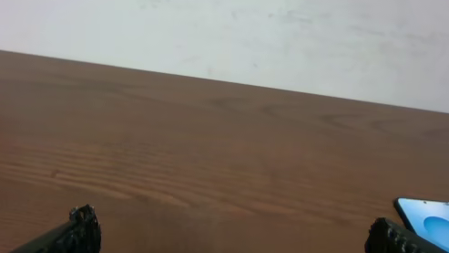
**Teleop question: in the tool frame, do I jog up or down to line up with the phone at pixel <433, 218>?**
down

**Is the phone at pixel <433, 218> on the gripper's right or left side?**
right

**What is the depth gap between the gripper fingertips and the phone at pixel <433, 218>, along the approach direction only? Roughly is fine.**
roughly 19 cm

